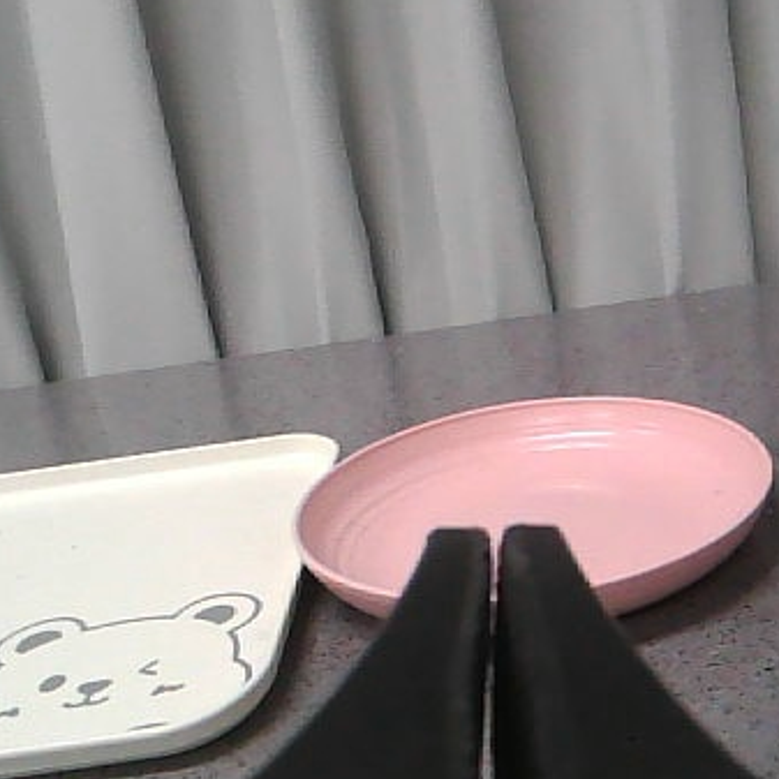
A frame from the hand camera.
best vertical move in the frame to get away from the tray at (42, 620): up
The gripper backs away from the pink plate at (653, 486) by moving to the left.
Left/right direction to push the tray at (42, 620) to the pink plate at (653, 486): right.
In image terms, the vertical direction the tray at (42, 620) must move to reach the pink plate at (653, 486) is up.
